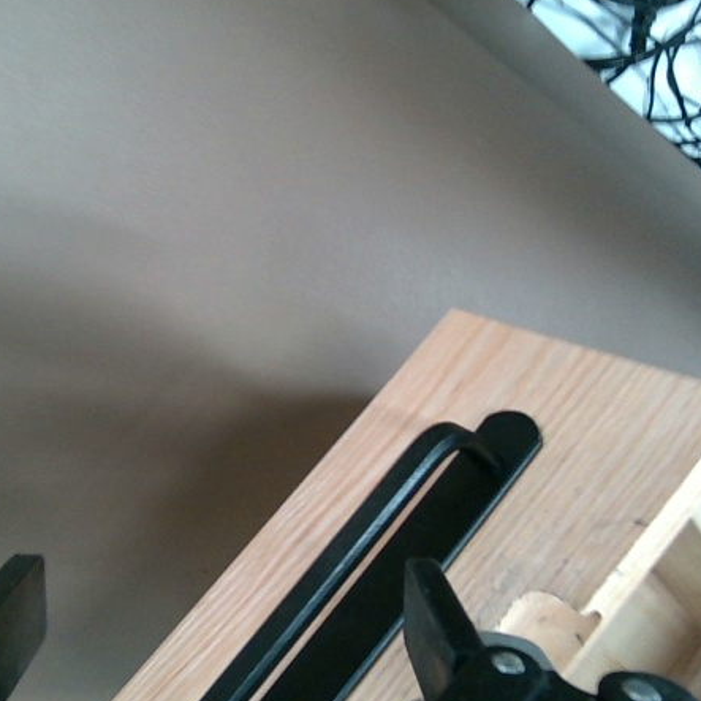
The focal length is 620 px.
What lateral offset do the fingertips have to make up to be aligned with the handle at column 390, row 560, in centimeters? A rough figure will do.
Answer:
right by 5 cm
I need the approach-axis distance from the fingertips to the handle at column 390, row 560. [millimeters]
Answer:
about 41 mm
